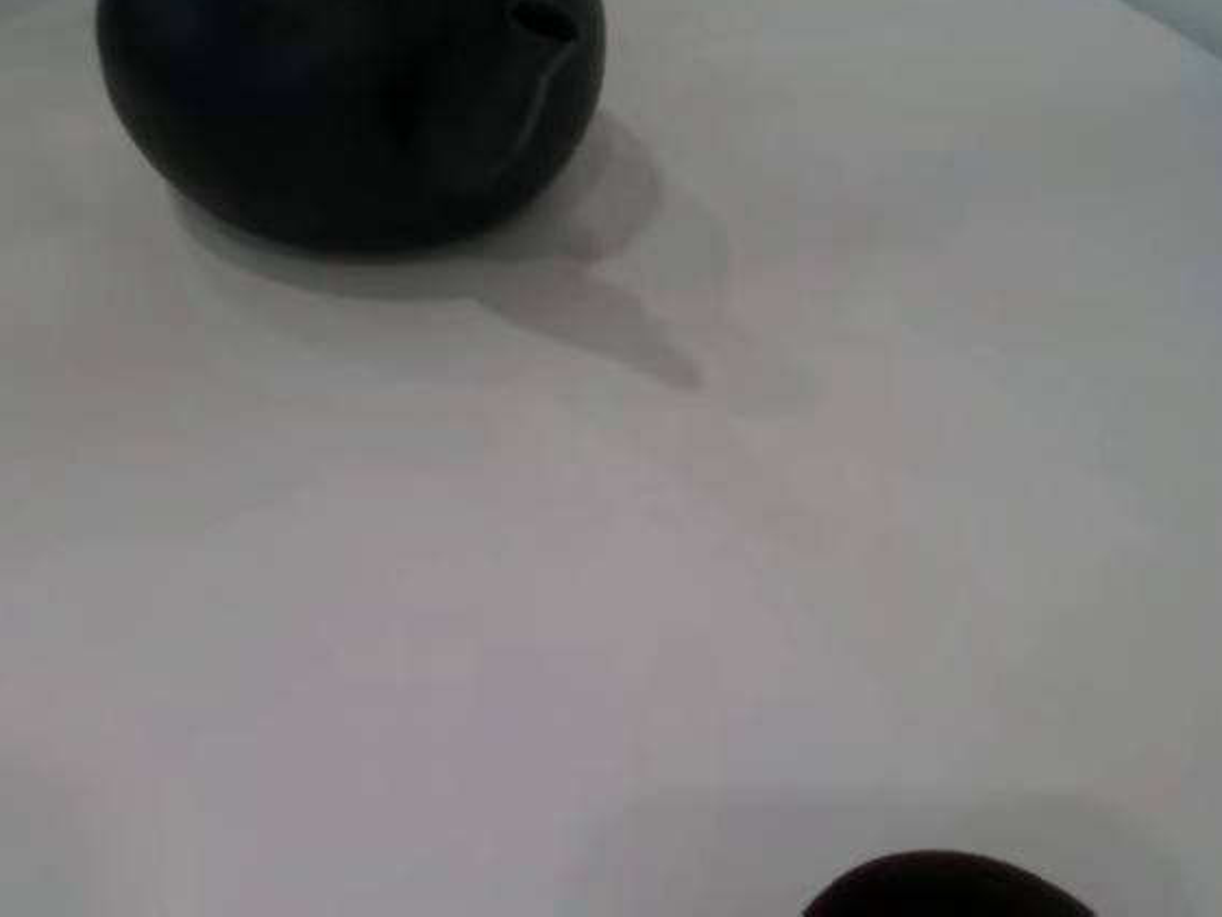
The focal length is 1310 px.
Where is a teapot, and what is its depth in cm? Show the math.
Pixel: (349, 59)
Edge pixels: (103, 64), (604, 64)
Size in pixels = 604 - 103 = 501 px
Actual size ≈ 12.4 cm
Distance from the camera = focal length * actual size / size in pixels = 1310 * 12.4 / 501 = 32.4 cm
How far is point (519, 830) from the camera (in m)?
0.22
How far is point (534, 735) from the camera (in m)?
0.23
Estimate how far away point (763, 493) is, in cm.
28.3
